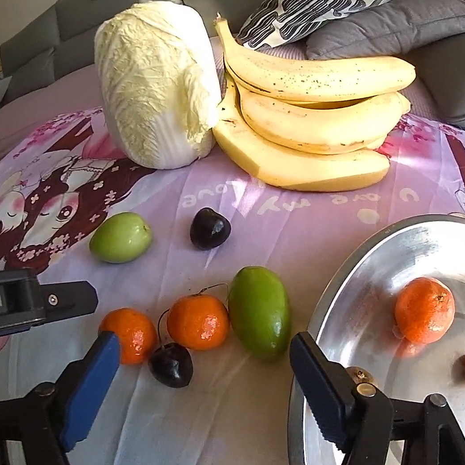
Prompt: Reading the photo row by row from the bottom, which of the napa cabbage or the dark plum would you reach first?
Response: the dark plum

Prompt: Counting sideways only, which of the rounder green fruit at (119, 237) or the dark plum sits farther from the right side of the frame?
Response: the rounder green fruit

Prompt: Hit the napa cabbage sideways toward the nearest side edge of the frame. Which way is that, left or right?
Response: left

Prompt: Suppose a robot must pull the napa cabbage, not push it, so it ends up further off-centre in the image. Which side of the napa cabbage should the gripper hold, right or left?
Response: left

Prompt: In standard image pixel coordinates, would the check x(the rounder green fruit at (119, 237)) < x(the dark plum) pass?
Response: yes

